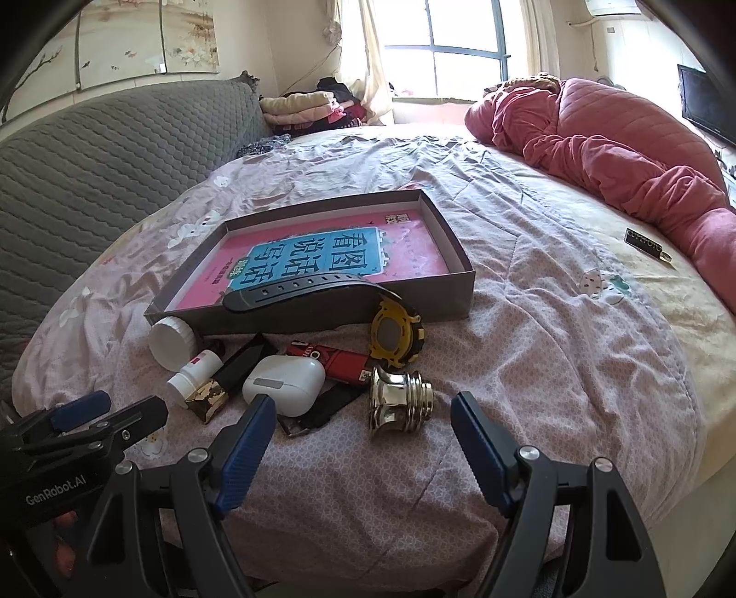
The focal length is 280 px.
Q: please estimate depth for the bed at (552, 322)
Answer in inches.
A: 8 in.
Q: How far off is the bed at (552, 322) from the surface at (527, 218)? Answer in inches.
A: 9 in.
Q: Estimate the camera's range to the surface at (430, 137). Answer in inches.
A: 33 in.
Q: I'd like the distance from the camera to the surface at (240, 354). Answer in inches.
A: 8 in.
Q: Does the surface at (420, 90) lie farther from the camera than the surface at (527, 218)? Reply YES or NO.
A: YES.
